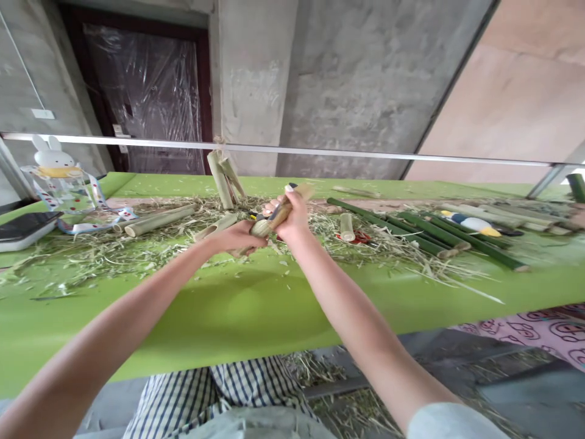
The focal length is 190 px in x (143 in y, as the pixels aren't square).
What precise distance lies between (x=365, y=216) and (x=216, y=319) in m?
0.623

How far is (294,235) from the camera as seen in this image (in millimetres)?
337

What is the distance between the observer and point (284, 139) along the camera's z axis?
223.9cm

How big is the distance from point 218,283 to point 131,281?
145mm

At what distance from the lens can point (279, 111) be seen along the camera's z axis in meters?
1.617

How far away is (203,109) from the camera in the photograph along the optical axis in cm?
165.4

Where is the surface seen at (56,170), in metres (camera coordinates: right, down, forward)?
(-0.593, -0.166, 0.396)

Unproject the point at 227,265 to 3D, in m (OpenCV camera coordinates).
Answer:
(-0.125, 0.118, 0.358)

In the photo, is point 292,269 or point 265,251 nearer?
point 292,269

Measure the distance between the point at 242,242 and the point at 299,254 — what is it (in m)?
0.099

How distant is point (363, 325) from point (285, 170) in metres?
2.394

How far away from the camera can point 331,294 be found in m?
0.299

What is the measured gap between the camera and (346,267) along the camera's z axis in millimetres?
413

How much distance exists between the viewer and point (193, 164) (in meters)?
1.963

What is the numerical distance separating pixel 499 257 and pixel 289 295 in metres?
0.542

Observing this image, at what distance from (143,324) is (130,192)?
0.798m

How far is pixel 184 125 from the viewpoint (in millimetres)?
1706

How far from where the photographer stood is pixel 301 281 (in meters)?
0.345

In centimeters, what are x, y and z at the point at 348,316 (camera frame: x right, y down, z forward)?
(7.4, 17.7, 28.3)
